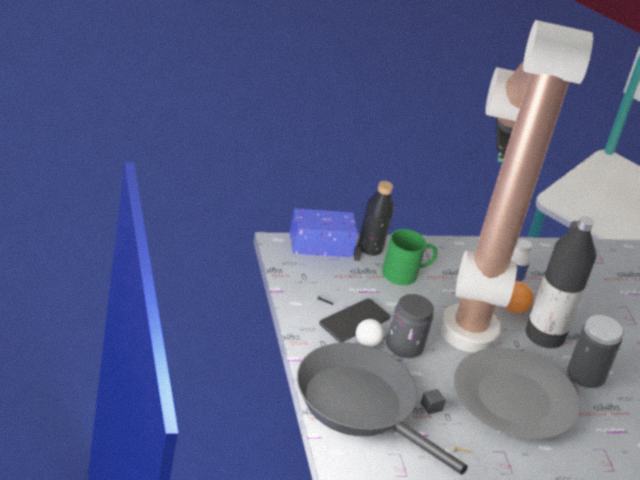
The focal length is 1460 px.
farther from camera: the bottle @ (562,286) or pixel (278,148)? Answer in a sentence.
It would be pixel (278,148).
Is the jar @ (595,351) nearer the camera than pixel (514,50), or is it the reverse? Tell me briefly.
The jar @ (595,351).
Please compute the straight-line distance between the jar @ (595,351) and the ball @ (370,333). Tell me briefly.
Approximately 0.5 m.
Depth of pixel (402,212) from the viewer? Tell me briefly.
About 4.7 m.
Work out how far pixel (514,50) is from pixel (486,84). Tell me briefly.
roughly 0.3 m
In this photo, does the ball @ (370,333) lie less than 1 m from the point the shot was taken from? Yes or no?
No
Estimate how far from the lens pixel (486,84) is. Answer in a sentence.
The depth is 5.5 m.
